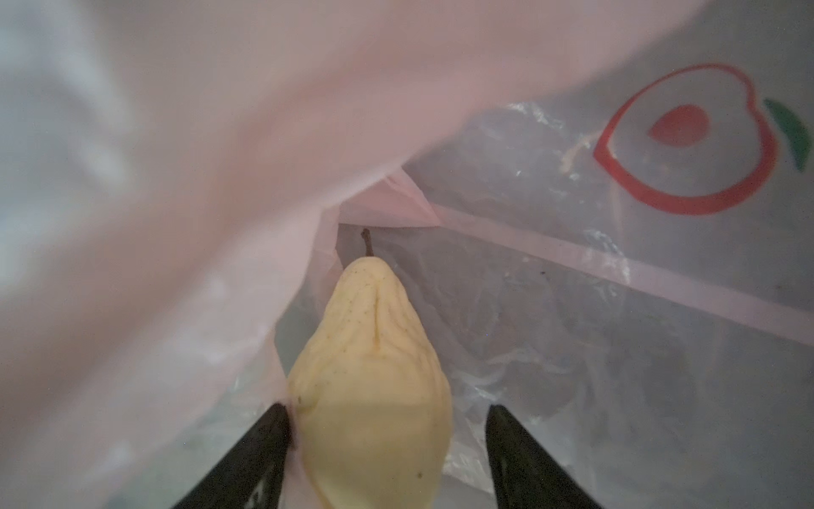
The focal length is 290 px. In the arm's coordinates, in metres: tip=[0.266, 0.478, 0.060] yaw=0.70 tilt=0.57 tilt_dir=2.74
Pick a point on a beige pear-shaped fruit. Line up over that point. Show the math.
Beige pear-shaped fruit: at (375, 343)
Spot straight below the gripper: (394, 417)
Gap right in the picture ~ -0.003 m
Gap up in the picture ~ 0.025 m
Picture right, in the arm's axes = (cos(yaw), sin(yaw)) = (cos(0.70), sin(0.70)) = (0.765, 0.644)
Picture up, in the arm's axes = (-sin(yaw), cos(yaw)) = (-0.644, 0.765)
Move = gap right * picture right + gap up * picture up = -0.003 * (0.765, 0.644) + 0.025 * (-0.644, 0.765) = (-0.018, 0.017) m
Goal = tip + move = (0.266, 0.478) + (-0.018, 0.017) = (0.248, 0.495) m
Length of the move = sqrt((-0.018)**2 + 0.017**2) = 0.025 m
Lined up already (within 0.02 m)? 0.025 >= 0.02, so no
